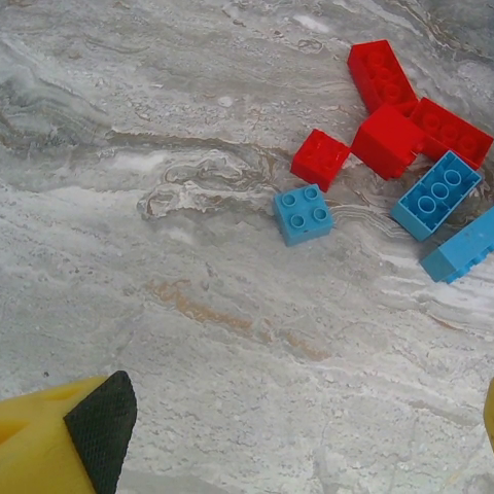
**Is the gripper lined up with the light blue lego at (422, 210) to within 0.04m?**
No

**For alignment with the red lego at (379, 76), is a rightward move of the end effector required?**
Yes

